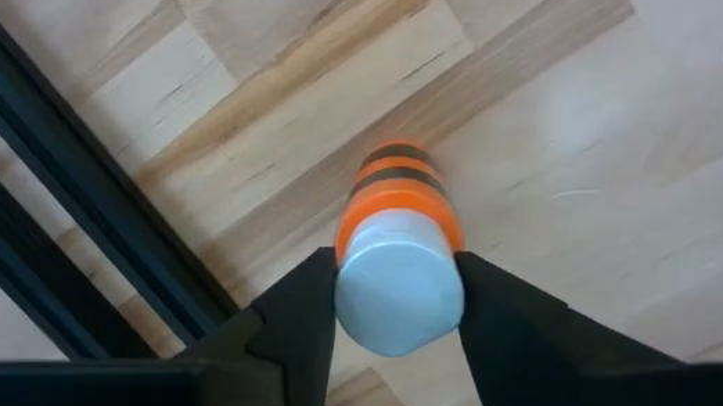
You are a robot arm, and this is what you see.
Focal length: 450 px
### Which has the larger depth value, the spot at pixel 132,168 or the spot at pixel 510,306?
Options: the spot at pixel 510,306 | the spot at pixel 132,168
the spot at pixel 132,168

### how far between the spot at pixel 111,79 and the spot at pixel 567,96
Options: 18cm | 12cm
18cm

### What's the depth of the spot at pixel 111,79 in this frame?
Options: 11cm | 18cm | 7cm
18cm

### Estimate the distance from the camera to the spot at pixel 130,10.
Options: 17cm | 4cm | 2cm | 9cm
17cm

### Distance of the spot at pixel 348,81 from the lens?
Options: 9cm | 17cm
17cm

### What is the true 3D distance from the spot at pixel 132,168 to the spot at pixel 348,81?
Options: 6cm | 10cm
10cm

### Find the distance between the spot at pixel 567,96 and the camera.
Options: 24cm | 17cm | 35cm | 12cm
17cm

